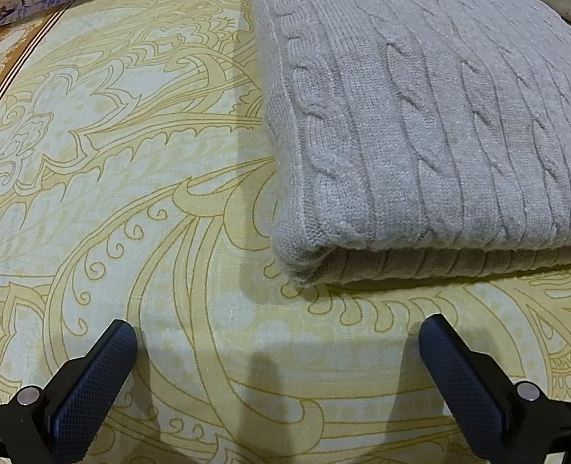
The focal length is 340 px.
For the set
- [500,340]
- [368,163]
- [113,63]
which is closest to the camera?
[368,163]

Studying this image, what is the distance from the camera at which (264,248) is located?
0.124 metres

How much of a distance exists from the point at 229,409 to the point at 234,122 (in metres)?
0.117

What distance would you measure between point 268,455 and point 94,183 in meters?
0.131

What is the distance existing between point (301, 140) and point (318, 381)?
0.077 meters

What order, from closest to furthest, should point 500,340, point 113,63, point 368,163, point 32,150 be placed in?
1. point 368,163
2. point 500,340
3. point 32,150
4. point 113,63

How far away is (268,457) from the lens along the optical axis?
0.095 m

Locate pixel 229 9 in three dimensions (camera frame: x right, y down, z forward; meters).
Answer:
(-0.036, -0.146, 0.186)

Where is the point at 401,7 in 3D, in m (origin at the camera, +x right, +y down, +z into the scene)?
(0.046, -0.088, 0.107)

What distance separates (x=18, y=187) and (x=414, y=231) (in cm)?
18.0

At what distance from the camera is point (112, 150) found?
0.141 metres

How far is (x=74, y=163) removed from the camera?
139mm

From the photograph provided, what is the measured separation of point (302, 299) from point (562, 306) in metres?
0.121

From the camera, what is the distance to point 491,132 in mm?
91

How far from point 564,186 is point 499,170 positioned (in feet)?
0.106

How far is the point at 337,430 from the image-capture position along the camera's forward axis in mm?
99

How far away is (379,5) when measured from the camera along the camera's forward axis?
0.348 feet

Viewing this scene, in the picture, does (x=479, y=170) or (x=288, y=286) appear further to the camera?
(x=288, y=286)

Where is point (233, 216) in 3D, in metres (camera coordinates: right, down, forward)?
(-0.020, -0.006, 0.129)

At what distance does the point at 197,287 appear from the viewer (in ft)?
0.387

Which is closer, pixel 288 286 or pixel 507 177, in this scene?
pixel 507 177

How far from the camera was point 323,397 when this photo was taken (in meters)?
0.104

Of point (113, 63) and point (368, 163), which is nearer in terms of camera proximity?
point (368, 163)
